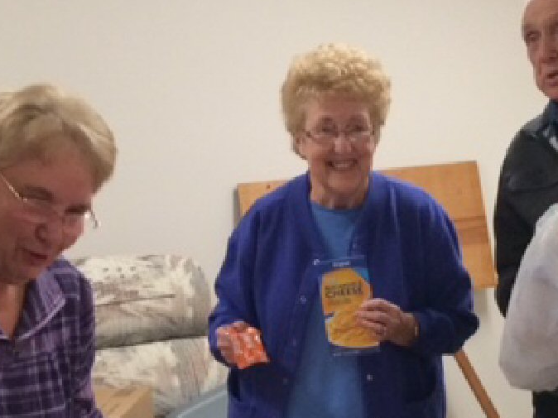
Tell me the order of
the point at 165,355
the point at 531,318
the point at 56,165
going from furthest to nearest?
the point at 165,355 > the point at 531,318 > the point at 56,165

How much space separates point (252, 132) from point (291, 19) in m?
0.49

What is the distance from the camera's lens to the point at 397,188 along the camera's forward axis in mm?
2573

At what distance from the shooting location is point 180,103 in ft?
14.8

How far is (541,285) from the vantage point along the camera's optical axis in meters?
2.18

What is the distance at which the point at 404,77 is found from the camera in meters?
4.79

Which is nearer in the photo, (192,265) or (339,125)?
(339,125)

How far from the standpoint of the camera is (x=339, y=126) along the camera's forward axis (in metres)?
2.50

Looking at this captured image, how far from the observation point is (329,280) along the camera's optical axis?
249cm

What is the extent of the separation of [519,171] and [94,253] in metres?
2.26

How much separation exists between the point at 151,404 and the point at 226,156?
49.3 inches

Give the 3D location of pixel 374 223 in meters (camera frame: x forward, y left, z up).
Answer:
(2.54, -0.22, -0.03)

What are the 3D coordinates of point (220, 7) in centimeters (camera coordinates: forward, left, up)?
(455, 24, 82)

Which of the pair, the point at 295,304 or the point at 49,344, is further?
the point at 295,304

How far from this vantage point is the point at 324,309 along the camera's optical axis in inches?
97.9

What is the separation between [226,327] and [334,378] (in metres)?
0.27

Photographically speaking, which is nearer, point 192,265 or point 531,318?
point 531,318

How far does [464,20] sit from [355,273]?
2.62 metres

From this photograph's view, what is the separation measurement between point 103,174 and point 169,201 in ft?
9.28

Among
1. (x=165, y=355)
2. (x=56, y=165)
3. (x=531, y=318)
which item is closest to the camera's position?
(x=56, y=165)

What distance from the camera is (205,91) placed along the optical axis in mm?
4533

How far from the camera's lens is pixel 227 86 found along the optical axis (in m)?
4.56

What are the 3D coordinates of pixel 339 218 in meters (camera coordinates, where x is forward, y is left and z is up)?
(2.58, -0.14, -0.02)
